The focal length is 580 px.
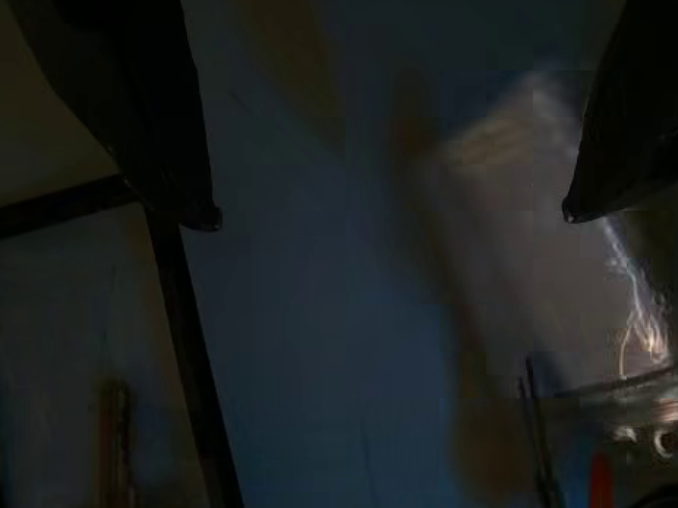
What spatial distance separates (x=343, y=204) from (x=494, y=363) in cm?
6.4

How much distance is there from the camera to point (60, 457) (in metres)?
0.159

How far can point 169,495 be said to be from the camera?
0.157 metres

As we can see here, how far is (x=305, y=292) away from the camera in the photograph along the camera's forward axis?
17.1 centimetres

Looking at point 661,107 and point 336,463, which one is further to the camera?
point 336,463

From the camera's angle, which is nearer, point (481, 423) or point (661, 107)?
point (661, 107)

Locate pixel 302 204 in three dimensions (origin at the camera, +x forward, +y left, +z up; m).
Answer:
(0.176, 0.011, 0.015)

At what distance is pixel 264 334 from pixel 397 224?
0.051 metres

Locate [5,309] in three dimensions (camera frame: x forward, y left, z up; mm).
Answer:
(168, 97, -16)

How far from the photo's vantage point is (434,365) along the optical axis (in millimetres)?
164

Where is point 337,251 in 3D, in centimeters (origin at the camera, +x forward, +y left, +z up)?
(17.3, 0.0, 0.1)

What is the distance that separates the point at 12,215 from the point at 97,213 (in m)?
0.025

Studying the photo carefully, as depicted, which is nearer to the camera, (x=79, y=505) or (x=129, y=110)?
(x=129, y=110)

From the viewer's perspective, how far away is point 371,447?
0.162 m

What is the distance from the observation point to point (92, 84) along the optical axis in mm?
67

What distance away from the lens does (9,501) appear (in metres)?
0.156

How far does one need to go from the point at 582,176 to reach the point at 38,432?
154mm

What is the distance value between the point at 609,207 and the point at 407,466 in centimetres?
9.9

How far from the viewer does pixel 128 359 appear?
6.53 inches

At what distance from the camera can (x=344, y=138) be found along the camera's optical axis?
0.179 meters

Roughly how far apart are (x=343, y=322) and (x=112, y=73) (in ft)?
0.376
